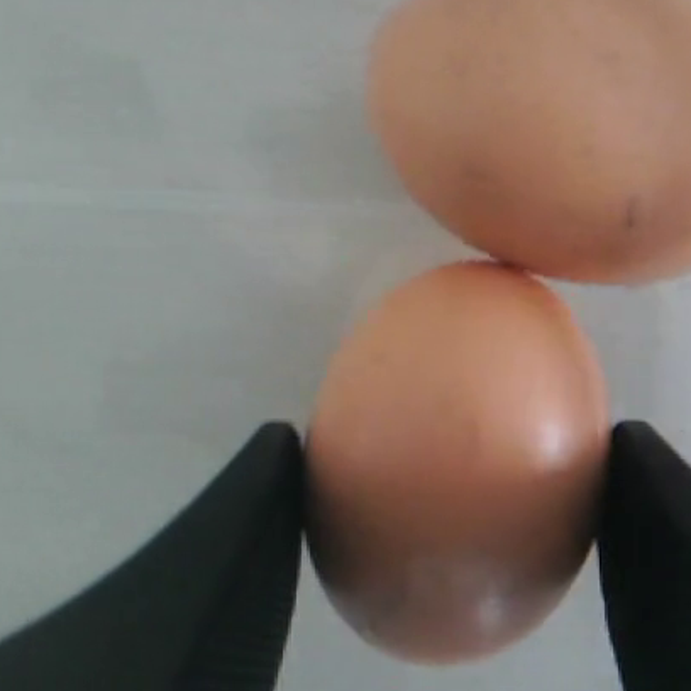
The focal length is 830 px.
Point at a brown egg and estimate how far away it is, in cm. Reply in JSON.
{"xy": [459, 432], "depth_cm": 10.3}
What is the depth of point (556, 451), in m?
0.105
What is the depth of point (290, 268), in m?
0.148
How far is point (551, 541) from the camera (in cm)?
10.4
